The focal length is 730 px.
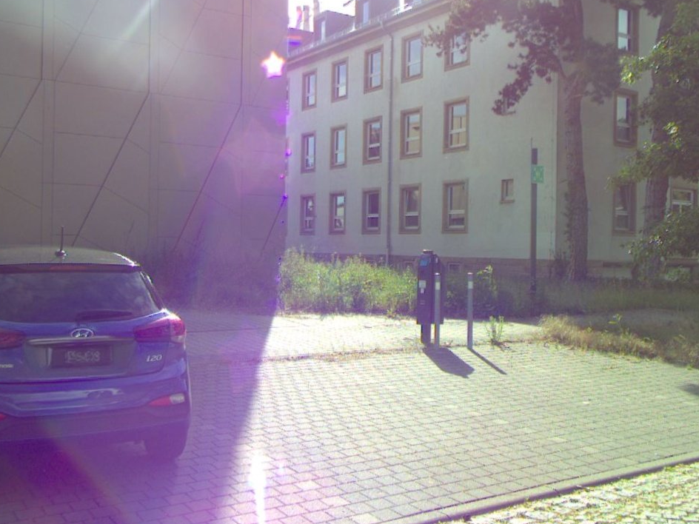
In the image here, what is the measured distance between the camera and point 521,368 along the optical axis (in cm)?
938

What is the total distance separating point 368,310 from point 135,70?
29.8 feet

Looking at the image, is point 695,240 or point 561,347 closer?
point 561,347

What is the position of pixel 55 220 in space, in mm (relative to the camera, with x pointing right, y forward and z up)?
(-7250, 17328, 957)

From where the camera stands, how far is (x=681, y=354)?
35.4 feet

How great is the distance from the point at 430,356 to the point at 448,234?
903 inches

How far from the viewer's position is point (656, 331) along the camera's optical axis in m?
12.0

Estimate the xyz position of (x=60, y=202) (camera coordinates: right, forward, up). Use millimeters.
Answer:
(-7135, 17379, 1417)

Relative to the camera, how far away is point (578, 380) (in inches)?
350

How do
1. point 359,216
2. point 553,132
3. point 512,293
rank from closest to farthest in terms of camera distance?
point 512,293
point 553,132
point 359,216

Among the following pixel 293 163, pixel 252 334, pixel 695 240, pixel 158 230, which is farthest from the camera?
pixel 293 163

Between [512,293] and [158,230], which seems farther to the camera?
[158,230]

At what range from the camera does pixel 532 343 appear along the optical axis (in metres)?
11.5

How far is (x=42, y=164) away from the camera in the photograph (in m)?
17.0

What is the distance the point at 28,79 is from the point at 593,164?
21.5 m

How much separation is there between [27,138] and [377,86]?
73.3 ft

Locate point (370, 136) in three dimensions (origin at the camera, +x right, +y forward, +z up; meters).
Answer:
(1.16, 42.10, 6.97)

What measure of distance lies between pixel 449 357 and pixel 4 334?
21.6 ft

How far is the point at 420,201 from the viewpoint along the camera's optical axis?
33944 millimetres

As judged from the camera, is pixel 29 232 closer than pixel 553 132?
Yes

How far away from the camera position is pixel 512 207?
29602 millimetres

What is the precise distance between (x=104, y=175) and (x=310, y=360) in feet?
36.2

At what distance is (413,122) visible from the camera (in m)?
36.4
